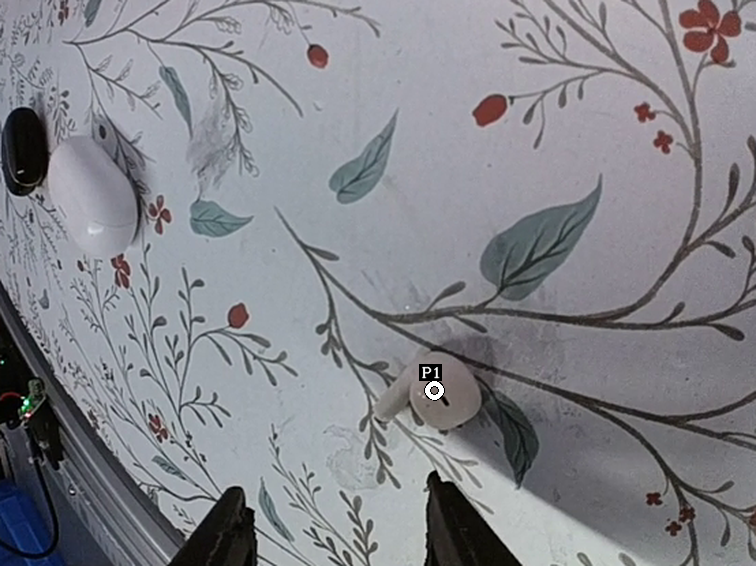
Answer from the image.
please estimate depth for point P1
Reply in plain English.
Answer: Its depth is about 4 inches.
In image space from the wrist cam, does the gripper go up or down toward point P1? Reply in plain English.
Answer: The gripper should go up.
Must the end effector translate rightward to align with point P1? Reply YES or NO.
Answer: YES
